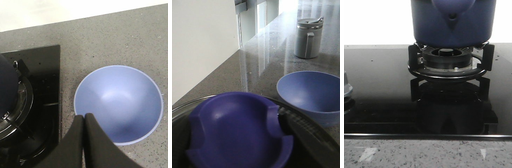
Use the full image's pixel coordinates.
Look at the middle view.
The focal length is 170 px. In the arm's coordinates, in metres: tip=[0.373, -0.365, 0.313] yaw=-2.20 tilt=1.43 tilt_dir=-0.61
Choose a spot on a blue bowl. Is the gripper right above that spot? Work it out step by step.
Blue bowl: at (315, 91)
Going straight down, the gripper lands at: (237, 125)
Error right in the image ≈ 0.173 m
Error up in the image ≈ 0.270 m
Image right, in the arm's axes = (cos(yaw), sin(yaw)) = (cos(-2.20), sin(-2.20)) = (-0.589, -0.808)
Image up, in the arm's axes = (-sin(yaw), cos(yaw)) = (0.808, -0.589)
Move = error right × image right + error up × image up = 0.173 × (-0.589, -0.808) + 0.270 × (0.808, -0.589) = (0.116, -0.299) m
Goal = tip + move = (0.373, -0.365) + (0.116, -0.299) = (0.489, -0.664) m
Length of the move = √(0.116² + (-0.299)²) = 0.321 m
Lined up (within 0.02 m)? 0.321 ≥ 0.02, so no
